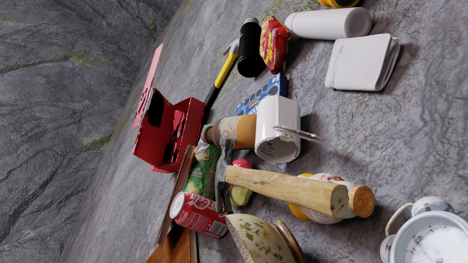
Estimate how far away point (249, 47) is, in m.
0.862
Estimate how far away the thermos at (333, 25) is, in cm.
63.0
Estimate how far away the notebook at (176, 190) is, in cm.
79.4
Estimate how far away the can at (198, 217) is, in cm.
63.0
